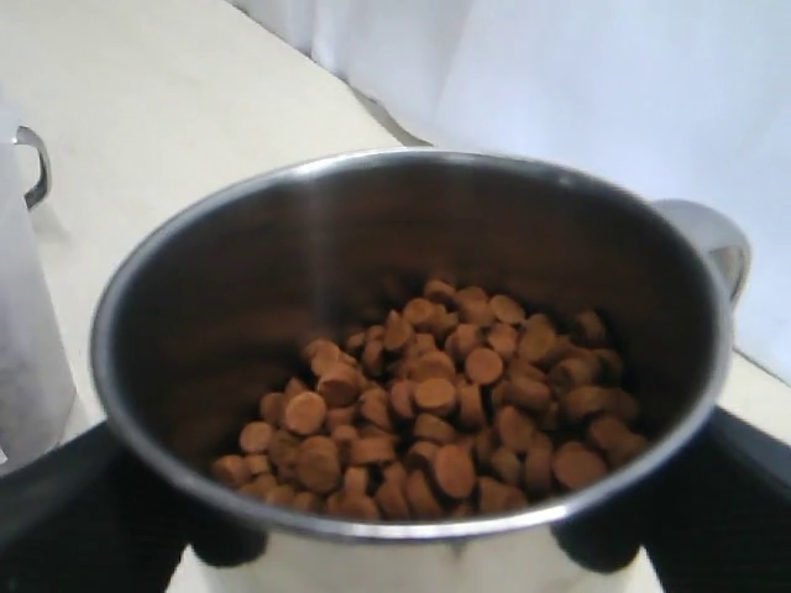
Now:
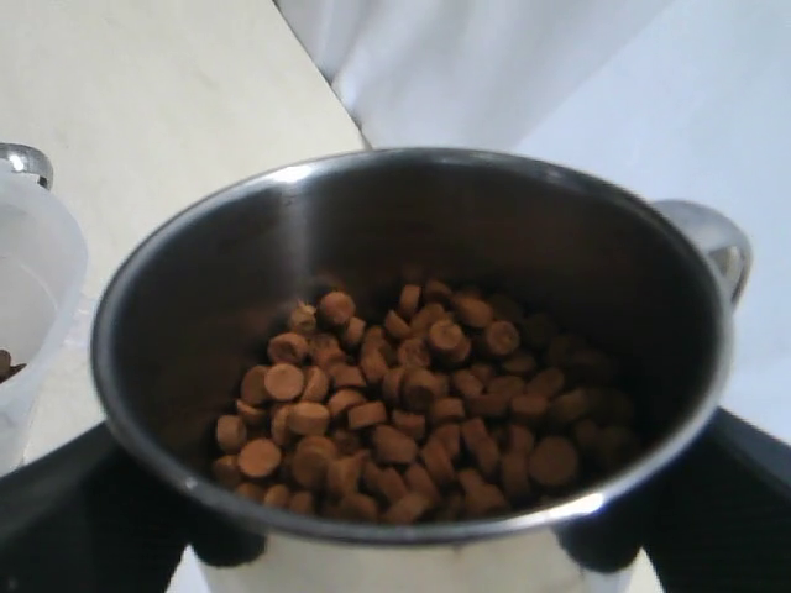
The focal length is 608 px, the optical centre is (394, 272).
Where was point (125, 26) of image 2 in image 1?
[115, 58]
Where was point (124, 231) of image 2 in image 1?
[143, 205]
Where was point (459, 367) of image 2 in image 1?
moved
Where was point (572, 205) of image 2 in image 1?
moved
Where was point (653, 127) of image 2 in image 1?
out of view
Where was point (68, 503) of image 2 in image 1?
on the gripper
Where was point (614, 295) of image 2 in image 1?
moved
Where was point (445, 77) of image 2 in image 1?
out of view
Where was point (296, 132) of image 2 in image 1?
[290, 99]
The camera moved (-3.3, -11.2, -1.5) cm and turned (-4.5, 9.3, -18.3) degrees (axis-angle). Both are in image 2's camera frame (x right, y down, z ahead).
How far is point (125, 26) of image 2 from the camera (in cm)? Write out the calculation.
Same point in image 1: (115, 58)
Lens distortion: small
With the camera's turn undone = (115, 58) rotated by (4.5, -9.3, 18.3) degrees = (76, -123)
Parallax in y = -123 − 26 = -149 px
Pixels from centre = -123 − 272 = -395 px
Depth = (focal length × move down − pixels from centre × move ahead) / parallax = (608 × (-11.2) − (-395) × (-1.5)) / (-149) = (-6809.6 − 592.5) / (-149) = -7402.1 / (-149) = 49.7 cm
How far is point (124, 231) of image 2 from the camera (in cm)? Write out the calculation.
Same point in image 1: (143, 205)
Lens distortion: small
With the camera's turn undone = (143, 205) rotated by (4.5, -9.3, 18.3) degrees = (61, 49)
Parallax in y = 49 − 231 = -182 px
Pixels from centre = 49 − 272 = -223 px
Depth = (focal length × move down − pixels from centre × move ahead) / parallax = (608 × (-11.2) − (-223) × (-1.5)) / (-182) = (-6809.6 − 334.5) / (-182) = -7144.1 / (-182) = 39.3 cm
